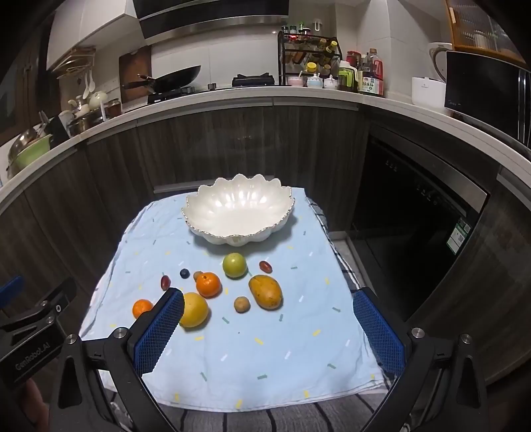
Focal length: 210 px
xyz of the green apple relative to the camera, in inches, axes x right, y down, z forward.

(-2.5, 2.7, 15.1)

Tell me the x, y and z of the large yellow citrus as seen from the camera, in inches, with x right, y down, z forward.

(-4.6, 5.1, 11.6)

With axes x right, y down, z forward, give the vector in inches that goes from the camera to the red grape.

(-0.2, 2.9, 16.1)

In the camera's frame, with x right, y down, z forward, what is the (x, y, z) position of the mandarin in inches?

(-4.3, 3.9, 13.8)

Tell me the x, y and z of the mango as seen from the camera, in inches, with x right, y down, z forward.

(-0.2, 4.1, 13.1)

